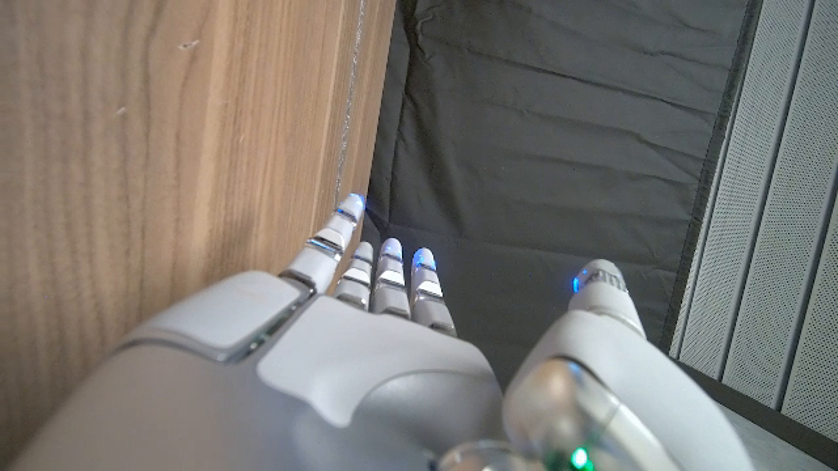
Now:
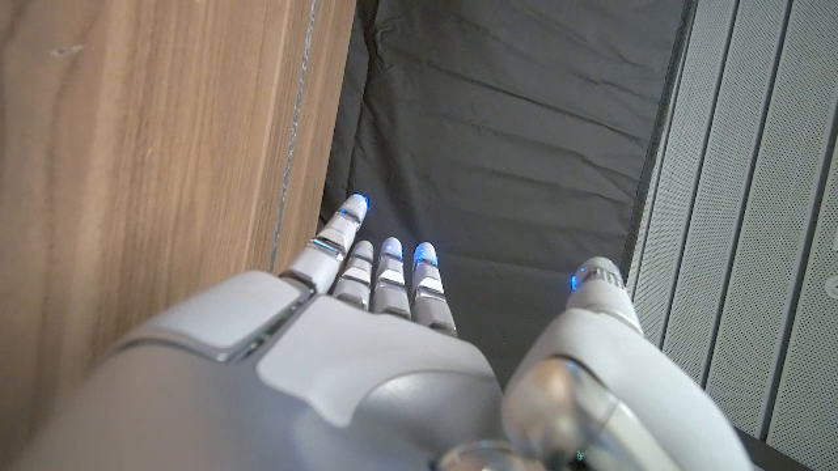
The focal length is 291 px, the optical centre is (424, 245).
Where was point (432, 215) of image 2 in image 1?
[474, 204]
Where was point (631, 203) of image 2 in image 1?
[695, 184]
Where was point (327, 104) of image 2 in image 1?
[373, 97]
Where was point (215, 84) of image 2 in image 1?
[288, 76]
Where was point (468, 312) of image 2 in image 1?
[514, 304]
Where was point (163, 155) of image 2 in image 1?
[251, 141]
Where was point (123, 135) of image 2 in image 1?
[225, 122]
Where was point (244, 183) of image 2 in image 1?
[308, 172]
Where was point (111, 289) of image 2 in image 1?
[216, 261]
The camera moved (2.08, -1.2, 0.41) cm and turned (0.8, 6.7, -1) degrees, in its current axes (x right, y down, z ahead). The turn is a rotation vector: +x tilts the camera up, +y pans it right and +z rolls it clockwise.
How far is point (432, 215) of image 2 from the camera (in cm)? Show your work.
Same point in image 1: (474, 204)
Lens distortion: small
Corrected for the turn = (474, 204) rotated by (-0.8, -6.7, 1) degrees = (440, 209)
Disparity in x = 440 - 432 = 8 px, too small to triangulate
Depth by eye ≈ 67.1 cm
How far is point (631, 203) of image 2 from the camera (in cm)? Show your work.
Same point in image 1: (695, 184)
Lens distortion: small
Corrected for the turn = (695, 184) rotated by (-0.8, -6.7, 1) degrees = (638, 198)
Disparity in x = 638 - 631 = 7 px, too small to triangulate
Depth by eye ≈ 75.8 cm
